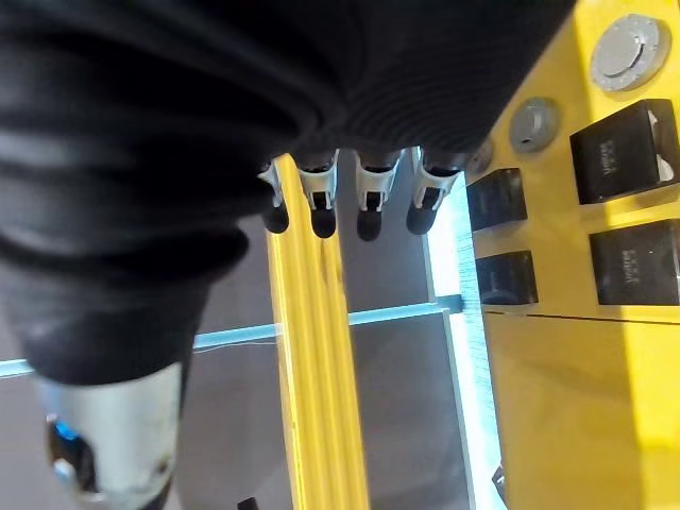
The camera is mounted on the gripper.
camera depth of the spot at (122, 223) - 2.4 inches
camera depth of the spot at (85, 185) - 2.2 inches
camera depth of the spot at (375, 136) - 3.4 inches
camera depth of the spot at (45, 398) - 3.2 inches
